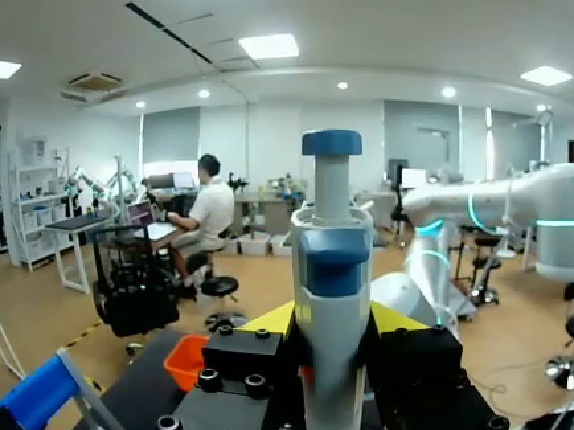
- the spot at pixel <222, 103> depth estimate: 526 centimetres
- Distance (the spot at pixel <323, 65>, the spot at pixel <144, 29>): 237 centimetres
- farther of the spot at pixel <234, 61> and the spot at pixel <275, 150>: the spot at pixel <275, 150>
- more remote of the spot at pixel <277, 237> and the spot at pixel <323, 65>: the spot at pixel <277, 237>
